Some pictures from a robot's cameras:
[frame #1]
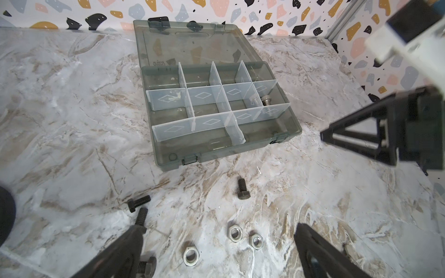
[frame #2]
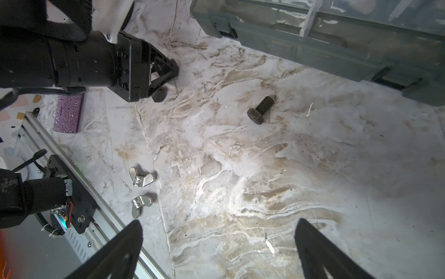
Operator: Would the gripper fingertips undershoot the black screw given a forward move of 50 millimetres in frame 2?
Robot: Yep.
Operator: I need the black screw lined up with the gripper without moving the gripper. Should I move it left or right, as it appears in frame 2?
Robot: Left.
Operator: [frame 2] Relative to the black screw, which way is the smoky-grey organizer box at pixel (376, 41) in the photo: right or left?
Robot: Right.
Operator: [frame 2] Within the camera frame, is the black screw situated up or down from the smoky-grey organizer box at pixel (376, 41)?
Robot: Down.
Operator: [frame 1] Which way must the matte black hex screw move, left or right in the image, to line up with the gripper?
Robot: Right.
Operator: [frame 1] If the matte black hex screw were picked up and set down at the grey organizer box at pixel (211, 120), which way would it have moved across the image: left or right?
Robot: Right.
